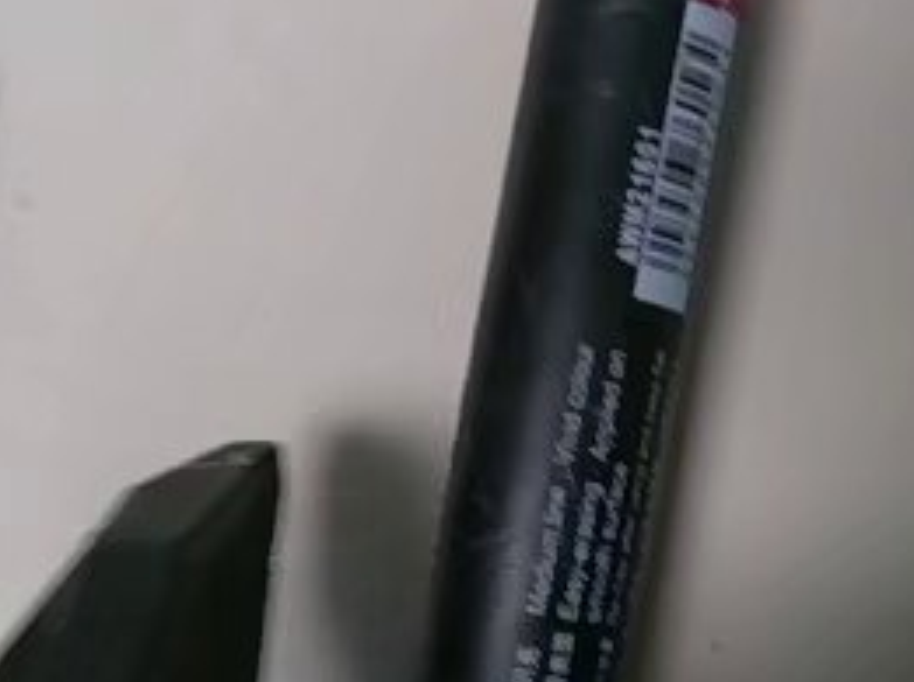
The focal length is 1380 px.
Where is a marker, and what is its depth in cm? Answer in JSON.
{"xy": [639, 8], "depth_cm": 11.8}
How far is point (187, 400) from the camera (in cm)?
13.2
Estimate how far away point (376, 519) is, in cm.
13.2
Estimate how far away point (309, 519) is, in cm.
13.2
